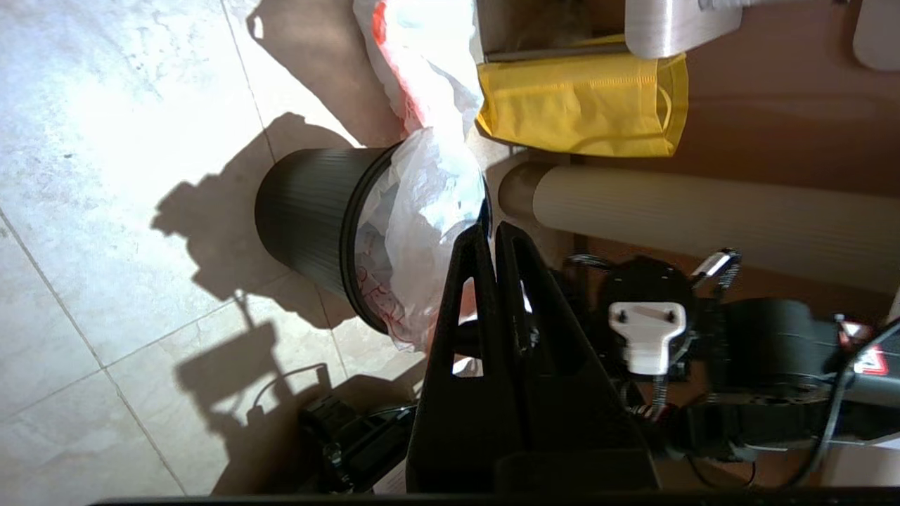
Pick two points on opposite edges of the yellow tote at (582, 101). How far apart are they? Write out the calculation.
True size ≈ 19.0 cm
Opposite edges: (582, 154), (583, 55)
Size in pixels = sqrt((583 - 582)^2 + (154 - 55)^2) = 99 px
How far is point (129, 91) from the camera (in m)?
0.527
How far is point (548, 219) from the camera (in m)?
1.039
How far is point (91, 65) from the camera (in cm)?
49.4
